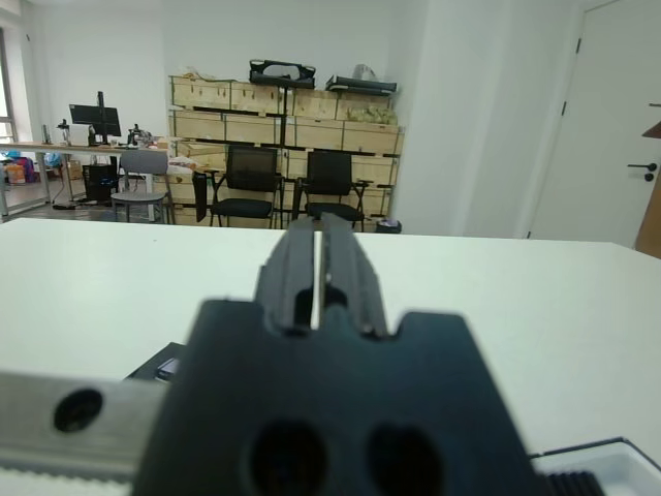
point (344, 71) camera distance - 307 centimeters.
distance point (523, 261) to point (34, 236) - 90 centimeters.
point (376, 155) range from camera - 296 centimeters.
